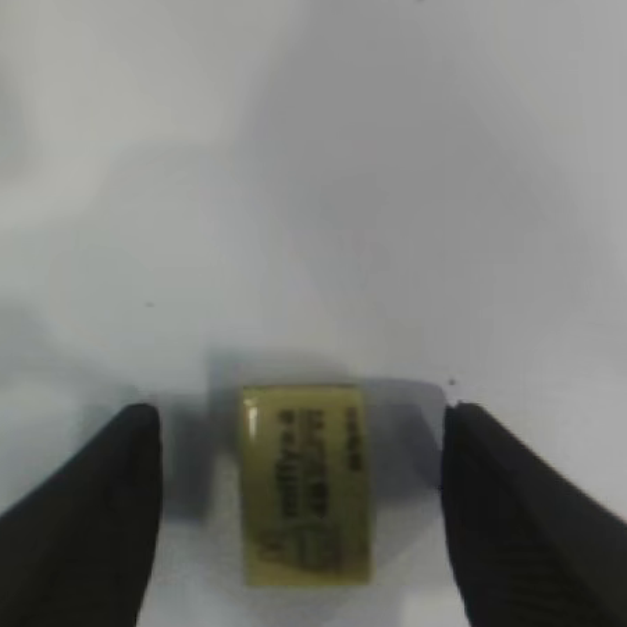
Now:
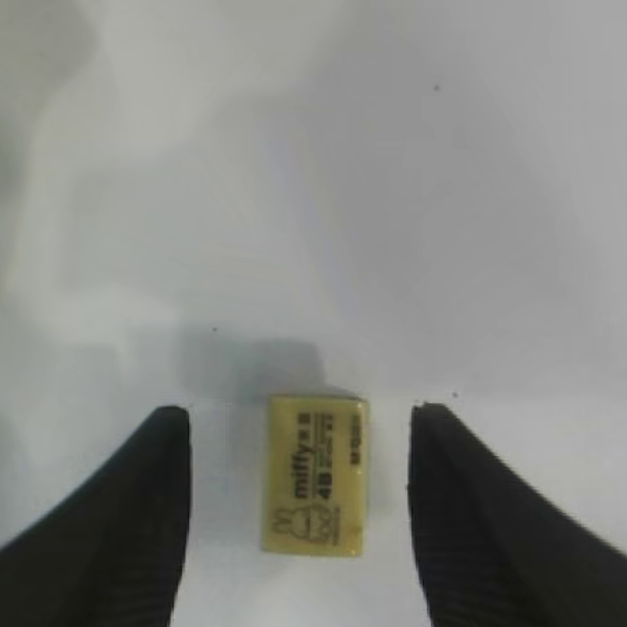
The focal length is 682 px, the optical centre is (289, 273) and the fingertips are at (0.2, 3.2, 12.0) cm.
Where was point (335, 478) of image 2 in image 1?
[332, 489]
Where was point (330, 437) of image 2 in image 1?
[320, 438]
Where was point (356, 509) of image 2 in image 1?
[361, 525]
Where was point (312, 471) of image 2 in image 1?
[302, 483]
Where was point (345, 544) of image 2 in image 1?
[351, 569]
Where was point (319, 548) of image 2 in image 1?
[318, 577]
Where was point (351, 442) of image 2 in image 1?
[347, 443]
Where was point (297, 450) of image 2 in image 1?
[281, 457]
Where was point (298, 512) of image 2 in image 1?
[289, 534]
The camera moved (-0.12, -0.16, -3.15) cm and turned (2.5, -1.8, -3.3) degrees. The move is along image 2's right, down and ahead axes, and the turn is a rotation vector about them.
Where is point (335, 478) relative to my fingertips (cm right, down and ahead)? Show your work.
Same point in image 1: (332, 489)
Lens distortion: small
Without the rotation = (332, 489) rotated by (-2.5, 1.8, 3.3) degrees = (341, 526)
Parallax in y = 526 - 478 = 48 px
Pixels from centre = 526 - 273 = 253 px
Depth = (focal length * move down - pixels from centre * move ahead) / parallax = (682 * (-0.16) - 253 * (-3.15)) / 48 = (-109.12 - (-796.95)) / 48 = 687.83 / 48 = 14.3 cm
Right of the camera = (x - centre x) * depth / focal length = (335 - 289) * 14.3 / 682 = 1.0 cm
Down from the camera = (y - centre y) * depth / focal length = (478 - 273) * 14.3 / 682 = 4.3 cm
Offset = (right, down, depth) - fingertips = (1.0, 4.3, 14.3) - (0.2, 3.2, 12.0) = (0.8, 1.1, 2.3) cm
Between the fingers? no
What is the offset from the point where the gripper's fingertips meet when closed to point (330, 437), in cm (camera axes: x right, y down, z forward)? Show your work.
Same point in image 1: (320, 438)
Lens distortion: small
Without the rotation = (320, 438) rotated by (-2.5, 1.8, 3.3) degrees = (331, 472)
Parallax in y = 472 - 437 = 35 px
Pixels from centre = 472 - 273 = 199 px
Depth = (focal length * move down - pixels from centre * move ahead) / parallax = (682 * (-0.16) - 199 * (-3.15)) / 35 = (-109.12 - (-626.85)) / 35 = 517.73 / 35 = 14.8 cm
Right of the camera = (x - centre x) * depth / focal length = (330 - 289) * 14.8 / 682 = 0.9 cm
Down from the camera = (y - centre y) * depth / focal length = (437 - 273) * 14.8 / 682 = 3.6 cm
Offset = (right, down, depth) - fingertips = (0.9, 3.6, 14.8) - (0.2, 3.2, 12.0) = (0.7, 0.4, 2.8) cm
Between the fingers? no
